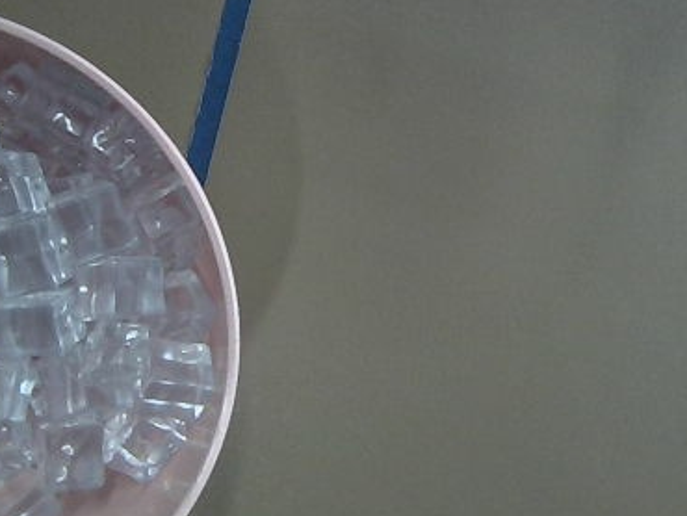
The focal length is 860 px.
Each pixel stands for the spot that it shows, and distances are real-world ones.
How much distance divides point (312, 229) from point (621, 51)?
0.147 m

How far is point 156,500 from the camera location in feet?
0.982

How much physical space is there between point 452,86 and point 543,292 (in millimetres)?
95

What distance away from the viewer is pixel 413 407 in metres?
0.368

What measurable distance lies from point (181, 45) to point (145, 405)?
14.2 centimetres

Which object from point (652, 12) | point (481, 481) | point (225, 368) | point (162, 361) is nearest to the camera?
point (225, 368)

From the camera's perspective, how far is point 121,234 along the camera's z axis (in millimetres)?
301

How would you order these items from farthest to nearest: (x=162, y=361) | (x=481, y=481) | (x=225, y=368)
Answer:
(x=481, y=481) > (x=162, y=361) > (x=225, y=368)

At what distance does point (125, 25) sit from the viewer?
13.60 inches

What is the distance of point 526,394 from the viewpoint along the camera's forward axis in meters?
0.367

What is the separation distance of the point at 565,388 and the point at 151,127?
0.687 feet

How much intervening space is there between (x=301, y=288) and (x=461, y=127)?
0.094 m

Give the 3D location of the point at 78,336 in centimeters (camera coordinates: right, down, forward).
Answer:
(-9.1, 2.7, 30.4)

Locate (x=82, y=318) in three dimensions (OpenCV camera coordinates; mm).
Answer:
(-90, 21, 303)

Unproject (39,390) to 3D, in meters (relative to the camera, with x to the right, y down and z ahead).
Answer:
(-0.106, 0.046, 0.311)

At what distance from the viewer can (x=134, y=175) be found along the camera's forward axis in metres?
0.291

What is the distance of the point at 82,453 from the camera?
1.033 ft

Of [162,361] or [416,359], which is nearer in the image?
[162,361]

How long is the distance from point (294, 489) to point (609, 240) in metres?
0.171

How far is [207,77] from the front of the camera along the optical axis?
0.348 m

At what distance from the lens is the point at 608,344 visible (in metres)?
0.363

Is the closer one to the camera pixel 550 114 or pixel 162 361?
pixel 162 361

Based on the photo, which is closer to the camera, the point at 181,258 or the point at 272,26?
the point at 181,258
